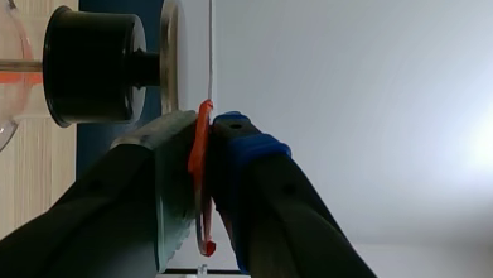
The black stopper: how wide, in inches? approx. 1.3 inches
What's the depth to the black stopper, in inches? approx. 5.8 inches
